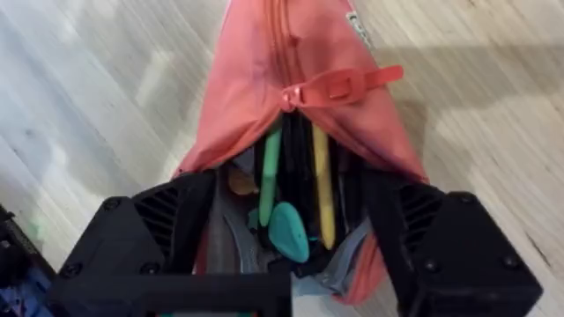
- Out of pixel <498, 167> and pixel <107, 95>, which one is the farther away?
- Pixel <107, 95>
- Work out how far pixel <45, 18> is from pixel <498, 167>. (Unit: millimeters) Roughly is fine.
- 374 millimeters
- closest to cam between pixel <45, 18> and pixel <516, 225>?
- Pixel <516, 225>
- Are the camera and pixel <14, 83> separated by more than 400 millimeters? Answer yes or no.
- No
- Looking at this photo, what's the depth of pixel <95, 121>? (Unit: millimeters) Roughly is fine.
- 283 millimeters
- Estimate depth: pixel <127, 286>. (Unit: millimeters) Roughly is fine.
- 99 millimeters
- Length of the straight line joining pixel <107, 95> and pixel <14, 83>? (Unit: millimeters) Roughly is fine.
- 100 millimeters
